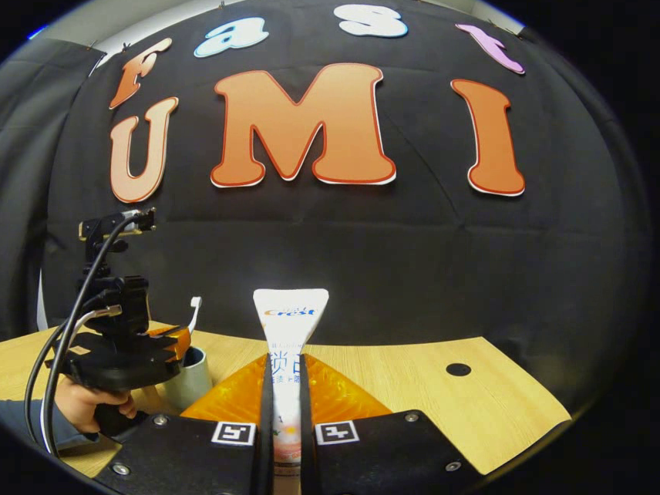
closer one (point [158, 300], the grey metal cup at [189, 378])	the grey metal cup at [189, 378]
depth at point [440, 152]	39.2 cm
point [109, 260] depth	51.2 cm
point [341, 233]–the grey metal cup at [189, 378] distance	35.9 cm
